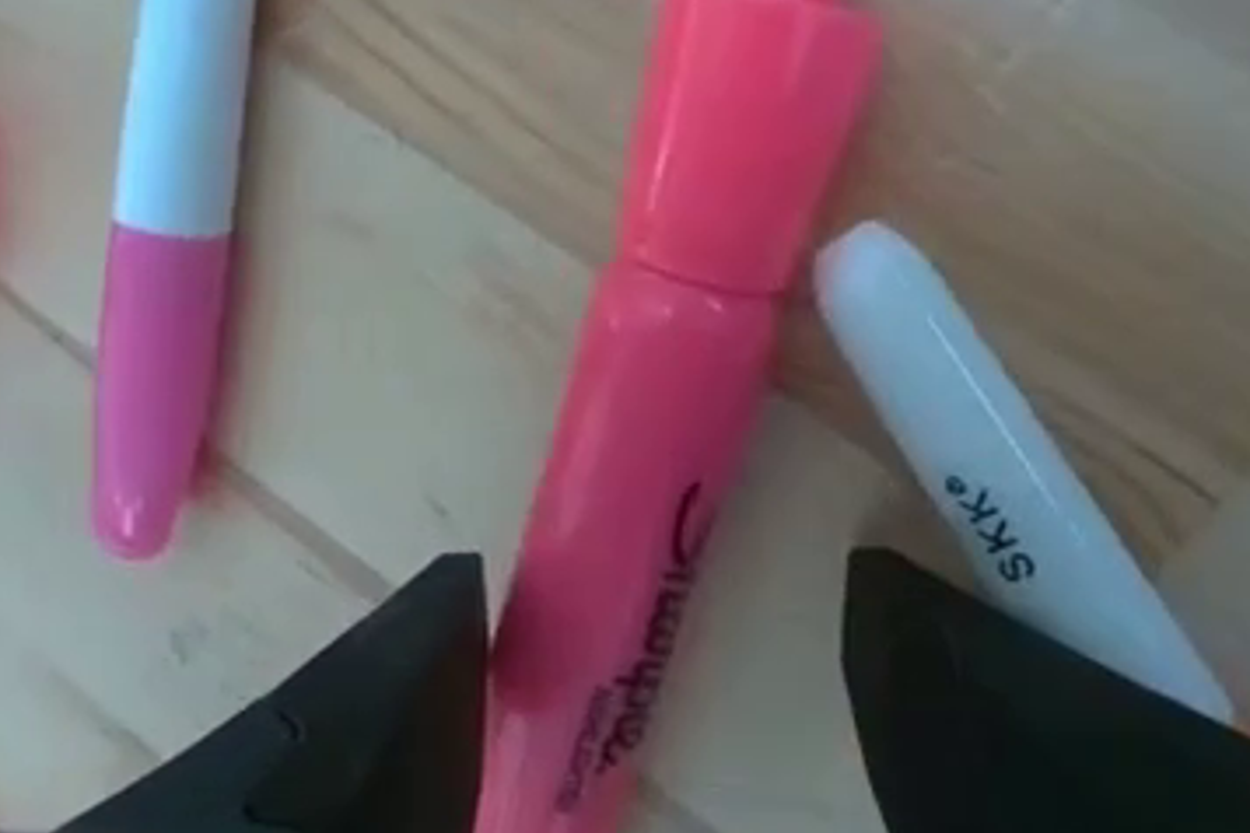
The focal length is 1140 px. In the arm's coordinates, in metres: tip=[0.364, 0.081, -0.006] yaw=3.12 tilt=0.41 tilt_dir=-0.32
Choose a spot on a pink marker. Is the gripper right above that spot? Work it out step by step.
Pink marker: pixel (667, 425)
Where the gripper would land: (666, 589)
Offset right in the picture ≈ 0.003 m
Offset up in the picture ≈ 0.019 m
Picture right, in the arm's axes = (cos(yaw), sin(yaw)) = (cos(3.12), sin(3.12)) = (-1.000, 0.022)
Picture up, in the arm's axes = (-sin(yaw), cos(yaw)) = (-0.022, -1.000)
Move = offset right × picture right + offset up × picture up = 0.003 × (-1.000, 0.022) + 0.019 × (-0.022, -1.000) = (-0.003, -0.019) m
New position = tip + move = (0.364, 0.081) + (-0.003, -0.019) = (0.361, 0.062) m
Length of the move = √((-0.003)² + (-0.019)²) = 0.019 m
Lined up (within 0.02 m)? 0.019 < 0.02, so yes
